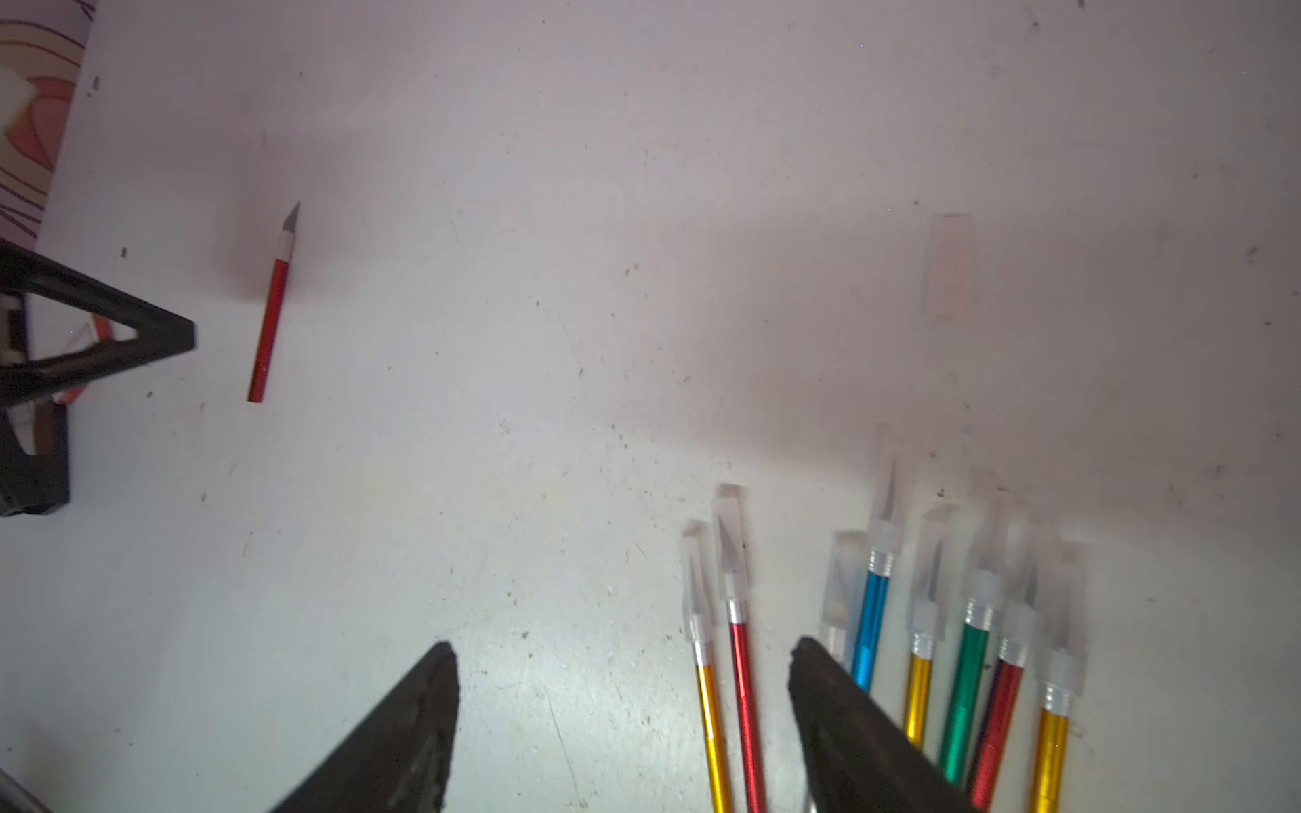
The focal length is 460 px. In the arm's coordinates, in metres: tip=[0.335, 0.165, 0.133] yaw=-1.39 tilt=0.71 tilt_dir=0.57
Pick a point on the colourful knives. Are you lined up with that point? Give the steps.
Colourful knives: at (873, 618)
Going straight down, the gripper lands at: (711, 573)
Offset right in the image: about 0.065 m
Offset up in the image: about -0.012 m
Image right, in the arm's axes = (cos(yaw), sin(yaw)) = (cos(-1.39), sin(-1.39)) = (0.180, -0.984)
Image up, in the arm's axes = (-sin(yaw), cos(yaw)) = (0.984, 0.180)
Move = offset right * image right + offset up * image up = 0.065 * (0.180, -0.984) + (-0.012) * (0.984, 0.180) = (0.000, -0.066) m
New position = tip + move = (0.335, 0.165) + (0.000, -0.066) = (0.335, 0.099) m
Distance to move = sqrt(0.000^2 + (-0.066)^2) = 0.066 m
Lined up (within 0.02 m)? 0.066 >= 0.02, so no
